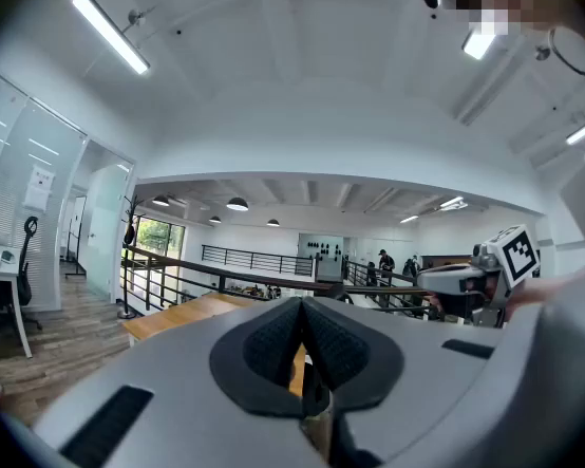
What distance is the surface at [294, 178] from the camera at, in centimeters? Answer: 180.1 centimeters
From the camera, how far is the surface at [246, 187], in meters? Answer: 6.006 meters
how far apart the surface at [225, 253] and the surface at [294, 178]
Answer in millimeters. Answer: 7374 millimeters
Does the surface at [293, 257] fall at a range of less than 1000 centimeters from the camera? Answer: yes
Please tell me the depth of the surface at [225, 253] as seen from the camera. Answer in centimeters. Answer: 805.4 centimeters
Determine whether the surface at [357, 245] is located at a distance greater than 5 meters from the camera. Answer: yes
